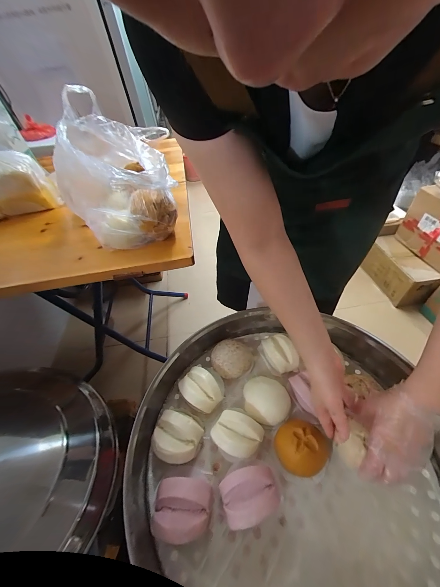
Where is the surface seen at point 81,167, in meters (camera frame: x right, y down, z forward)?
(-0.213, -0.194, 0.359)

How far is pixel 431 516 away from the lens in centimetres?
35.1

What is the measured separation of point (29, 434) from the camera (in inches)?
23.49

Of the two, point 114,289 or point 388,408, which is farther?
point 114,289

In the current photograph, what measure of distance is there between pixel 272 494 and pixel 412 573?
0.199m

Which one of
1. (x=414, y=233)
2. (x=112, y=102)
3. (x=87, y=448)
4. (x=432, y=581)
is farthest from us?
(x=414, y=233)

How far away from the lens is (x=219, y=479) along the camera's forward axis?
0.395 metres

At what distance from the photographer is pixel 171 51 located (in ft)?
0.724

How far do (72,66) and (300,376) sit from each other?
1350 millimetres

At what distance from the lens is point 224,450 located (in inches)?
15.57

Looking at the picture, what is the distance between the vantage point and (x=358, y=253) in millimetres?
536

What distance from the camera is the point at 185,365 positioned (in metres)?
0.546

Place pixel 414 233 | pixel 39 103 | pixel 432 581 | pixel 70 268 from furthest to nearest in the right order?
pixel 414 233
pixel 39 103
pixel 70 268
pixel 432 581

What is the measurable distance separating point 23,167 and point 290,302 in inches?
23.62

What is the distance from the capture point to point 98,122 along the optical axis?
0.461 m

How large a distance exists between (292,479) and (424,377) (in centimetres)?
26.7

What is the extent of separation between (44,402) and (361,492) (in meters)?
0.747

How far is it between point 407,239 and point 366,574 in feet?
4.580

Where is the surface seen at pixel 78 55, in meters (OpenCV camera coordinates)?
(-0.548, -0.918, 0.897)

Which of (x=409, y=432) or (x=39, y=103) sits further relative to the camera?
(x=39, y=103)

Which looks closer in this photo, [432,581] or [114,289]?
[432,581]

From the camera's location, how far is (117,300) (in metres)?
1.205

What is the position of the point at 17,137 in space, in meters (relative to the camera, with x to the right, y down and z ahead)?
(-0.555, -0.427, 0.637)
